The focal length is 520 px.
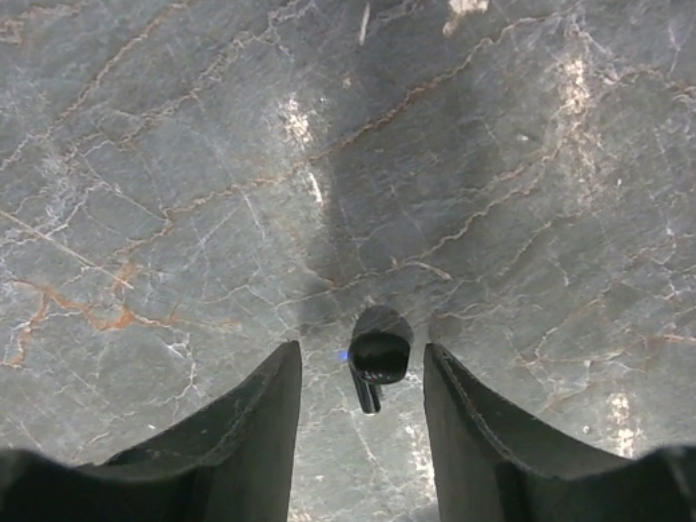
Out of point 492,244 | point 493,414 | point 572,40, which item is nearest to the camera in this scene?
point 493,414

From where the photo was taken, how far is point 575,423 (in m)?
0.158

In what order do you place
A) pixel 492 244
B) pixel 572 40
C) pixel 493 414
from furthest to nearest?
1. pixel 492 244
2. pixel 572 40
3. pixel 493 414

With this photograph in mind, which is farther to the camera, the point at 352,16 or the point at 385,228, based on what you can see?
the point at 385,228

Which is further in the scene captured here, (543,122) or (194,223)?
(194,223)

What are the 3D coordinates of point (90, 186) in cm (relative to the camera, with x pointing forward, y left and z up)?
(15.0, 7.3, 2.1)

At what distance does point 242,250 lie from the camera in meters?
0.151

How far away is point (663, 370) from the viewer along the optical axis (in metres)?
0.145

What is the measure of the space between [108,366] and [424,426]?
0.108 m

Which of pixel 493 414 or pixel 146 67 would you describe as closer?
pixel 493 414

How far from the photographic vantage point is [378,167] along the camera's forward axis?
0.134 meters

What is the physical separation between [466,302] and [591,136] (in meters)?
0.053

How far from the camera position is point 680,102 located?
116 millimetres

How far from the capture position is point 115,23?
0.130 m

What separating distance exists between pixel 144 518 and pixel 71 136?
126 mm

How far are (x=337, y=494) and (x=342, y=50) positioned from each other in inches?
5.87

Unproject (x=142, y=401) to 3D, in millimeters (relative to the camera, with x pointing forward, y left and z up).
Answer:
(183, 72, -49)

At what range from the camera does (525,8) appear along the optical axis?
0.114 metres

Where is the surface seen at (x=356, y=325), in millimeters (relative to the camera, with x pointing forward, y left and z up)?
(155, -3, -19)

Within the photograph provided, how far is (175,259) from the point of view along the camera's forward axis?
0.156 m

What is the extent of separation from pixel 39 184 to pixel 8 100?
0.076 ft

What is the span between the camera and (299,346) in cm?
15.6

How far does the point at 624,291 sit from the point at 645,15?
0.221 ft
